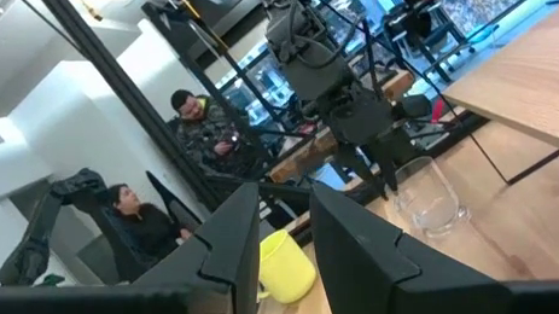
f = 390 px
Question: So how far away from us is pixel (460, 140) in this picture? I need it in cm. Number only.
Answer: 72.9

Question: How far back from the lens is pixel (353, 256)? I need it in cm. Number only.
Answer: 8.1

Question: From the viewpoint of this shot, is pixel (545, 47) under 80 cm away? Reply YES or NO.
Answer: YES

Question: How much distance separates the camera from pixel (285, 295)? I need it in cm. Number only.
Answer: 63.2

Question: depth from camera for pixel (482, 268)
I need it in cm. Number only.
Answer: 42.4

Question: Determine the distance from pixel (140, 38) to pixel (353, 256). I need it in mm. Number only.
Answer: 4269

